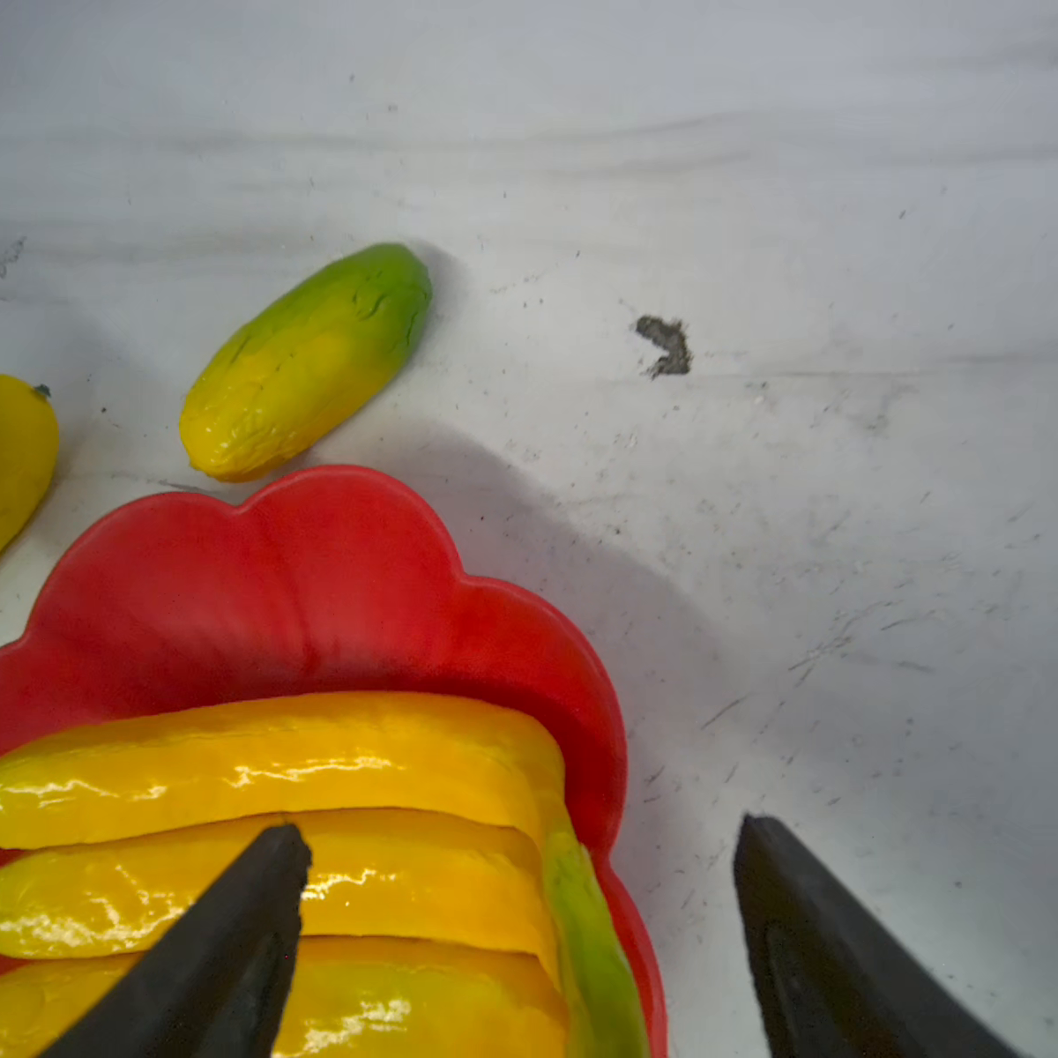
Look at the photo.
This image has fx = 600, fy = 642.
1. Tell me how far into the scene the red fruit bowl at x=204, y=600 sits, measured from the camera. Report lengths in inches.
9.0 in.
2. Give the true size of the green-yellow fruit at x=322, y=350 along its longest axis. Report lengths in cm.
11.8 cm.
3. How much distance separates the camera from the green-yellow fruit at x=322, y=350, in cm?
23.1 cm.
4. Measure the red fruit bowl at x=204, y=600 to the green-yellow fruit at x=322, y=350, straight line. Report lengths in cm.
10.2 cm.
